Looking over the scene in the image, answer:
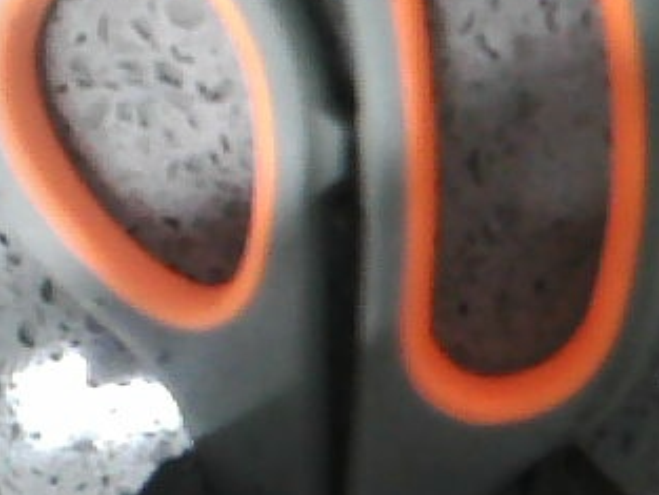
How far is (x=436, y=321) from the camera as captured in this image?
12.1cm

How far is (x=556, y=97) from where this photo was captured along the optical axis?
0.113 meters

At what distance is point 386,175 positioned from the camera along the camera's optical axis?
0.362 ft

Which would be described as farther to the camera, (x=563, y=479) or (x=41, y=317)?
(x=41, y=317)

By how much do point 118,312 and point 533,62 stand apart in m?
0.055

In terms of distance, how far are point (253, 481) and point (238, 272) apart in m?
0.024

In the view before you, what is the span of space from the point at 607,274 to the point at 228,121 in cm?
4.6

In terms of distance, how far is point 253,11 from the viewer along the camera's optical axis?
4.34 inches

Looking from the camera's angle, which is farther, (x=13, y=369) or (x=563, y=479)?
(x=13, y=369)

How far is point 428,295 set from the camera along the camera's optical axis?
0.114 meters

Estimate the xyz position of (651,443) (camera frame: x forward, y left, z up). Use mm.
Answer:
(120, -38, -23)

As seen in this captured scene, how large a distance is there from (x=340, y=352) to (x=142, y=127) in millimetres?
35

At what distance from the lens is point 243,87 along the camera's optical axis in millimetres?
119

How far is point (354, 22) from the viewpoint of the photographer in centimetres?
11.1

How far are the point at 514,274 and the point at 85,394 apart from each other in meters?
0.055

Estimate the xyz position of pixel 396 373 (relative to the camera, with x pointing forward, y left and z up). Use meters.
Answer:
(0.112, -0.007, -0.014)

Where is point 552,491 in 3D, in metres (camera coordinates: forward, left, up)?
(0.101, -0.022, -0.024)

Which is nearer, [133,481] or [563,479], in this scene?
[563,479]

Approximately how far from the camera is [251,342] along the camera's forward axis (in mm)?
115

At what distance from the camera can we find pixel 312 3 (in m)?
0.115

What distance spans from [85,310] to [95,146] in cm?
2.0
